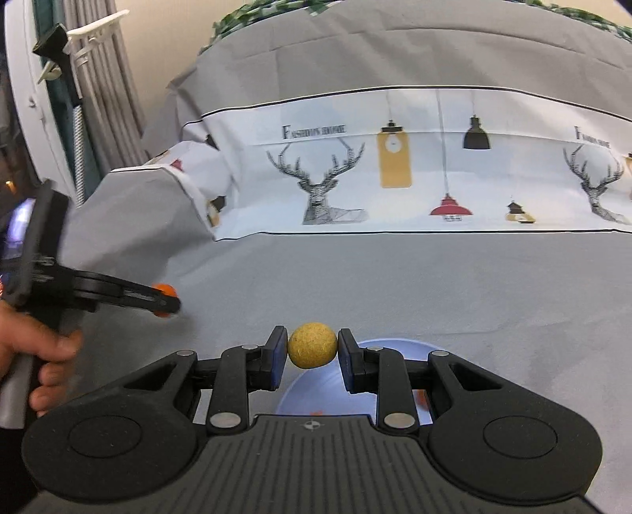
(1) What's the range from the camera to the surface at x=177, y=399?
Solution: Its depth is about 2.5 in.
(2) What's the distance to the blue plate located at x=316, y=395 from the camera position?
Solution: 10.5 in from the camera.
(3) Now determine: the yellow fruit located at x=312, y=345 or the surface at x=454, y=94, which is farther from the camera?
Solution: My answer is the surface at x=454, y=94.
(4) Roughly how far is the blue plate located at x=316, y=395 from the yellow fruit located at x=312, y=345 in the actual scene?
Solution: About 6.4 in apart.
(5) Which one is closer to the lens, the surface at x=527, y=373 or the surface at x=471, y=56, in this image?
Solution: The surface at x=527, y=373 sits closer.
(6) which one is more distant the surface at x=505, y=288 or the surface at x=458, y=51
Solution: The surface at x=458, y=51 lies farther out.
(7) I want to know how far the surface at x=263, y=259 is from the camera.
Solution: 18.7 in or so.
